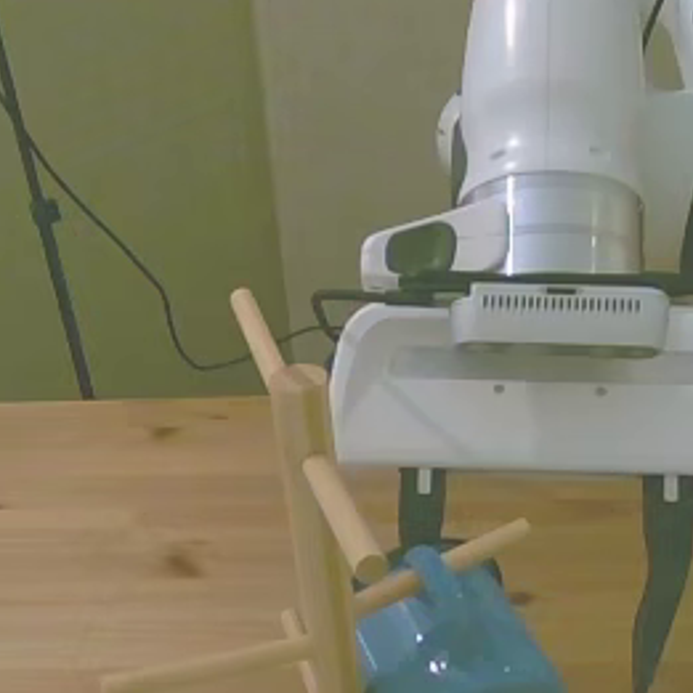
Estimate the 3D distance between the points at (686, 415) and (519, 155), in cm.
13.7
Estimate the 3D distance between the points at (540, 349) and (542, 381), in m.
0.016
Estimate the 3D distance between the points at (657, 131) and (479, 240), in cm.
14.5
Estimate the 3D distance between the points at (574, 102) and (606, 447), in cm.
15.4
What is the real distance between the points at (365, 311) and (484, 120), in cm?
10.6
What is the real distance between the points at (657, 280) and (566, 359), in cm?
6.0
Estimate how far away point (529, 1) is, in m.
0.473
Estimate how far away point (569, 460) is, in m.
0.490
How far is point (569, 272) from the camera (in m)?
0.453
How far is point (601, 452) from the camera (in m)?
0.462
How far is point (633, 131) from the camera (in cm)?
48.3
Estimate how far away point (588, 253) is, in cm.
45.2
